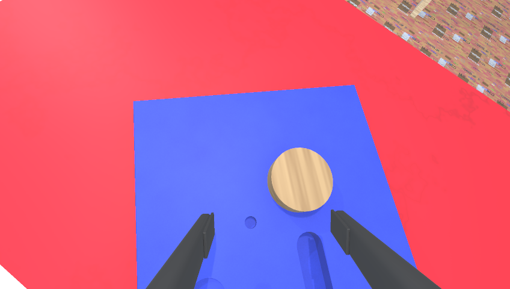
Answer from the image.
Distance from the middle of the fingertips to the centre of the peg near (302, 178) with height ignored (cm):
4.3
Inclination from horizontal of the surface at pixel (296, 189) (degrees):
0
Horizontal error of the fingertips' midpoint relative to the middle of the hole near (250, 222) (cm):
0.6
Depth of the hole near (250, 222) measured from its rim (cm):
0.5
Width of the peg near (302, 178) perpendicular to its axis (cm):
4.7
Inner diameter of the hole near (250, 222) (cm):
0.9
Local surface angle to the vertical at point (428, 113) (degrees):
90
